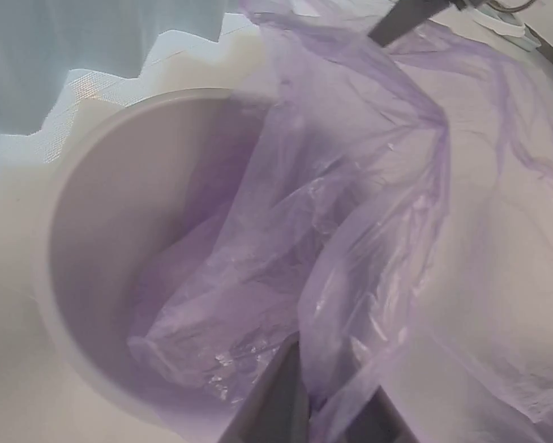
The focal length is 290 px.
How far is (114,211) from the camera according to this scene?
0.228 m

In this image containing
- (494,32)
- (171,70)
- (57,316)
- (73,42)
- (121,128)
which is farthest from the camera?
(494,32)

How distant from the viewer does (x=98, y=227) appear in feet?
0.695

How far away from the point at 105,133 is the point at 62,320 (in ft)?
0.398

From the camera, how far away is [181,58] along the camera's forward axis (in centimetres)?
56.1

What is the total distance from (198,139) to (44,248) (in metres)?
0.148

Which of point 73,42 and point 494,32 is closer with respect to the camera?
point 73,42

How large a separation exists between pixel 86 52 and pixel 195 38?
265 millimetres

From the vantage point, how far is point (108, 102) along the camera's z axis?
0.476 m

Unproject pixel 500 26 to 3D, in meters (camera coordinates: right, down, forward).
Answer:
(1.135, -0.973, 1.022)

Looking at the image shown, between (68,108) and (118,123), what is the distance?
0.398m

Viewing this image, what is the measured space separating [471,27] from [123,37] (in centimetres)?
147.8

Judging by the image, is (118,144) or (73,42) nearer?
(118,144)

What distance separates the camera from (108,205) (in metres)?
0.219

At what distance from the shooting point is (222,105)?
0.223m

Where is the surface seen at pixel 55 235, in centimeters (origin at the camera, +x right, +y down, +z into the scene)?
(-13.3, 1.2, 15.6)

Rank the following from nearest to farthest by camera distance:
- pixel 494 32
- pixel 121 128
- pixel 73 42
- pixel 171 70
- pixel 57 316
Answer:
pixel 57 316 → pixel 121 128 → pixel 73 42 → pixel 171 70 → pixel 494 32

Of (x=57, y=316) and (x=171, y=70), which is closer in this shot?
(x=57, y=316)

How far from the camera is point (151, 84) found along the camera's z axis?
0.522 metres

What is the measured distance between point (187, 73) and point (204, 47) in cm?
9.7

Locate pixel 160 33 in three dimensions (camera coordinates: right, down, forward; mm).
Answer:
(-251, -377, 514)

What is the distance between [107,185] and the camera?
0.209 m
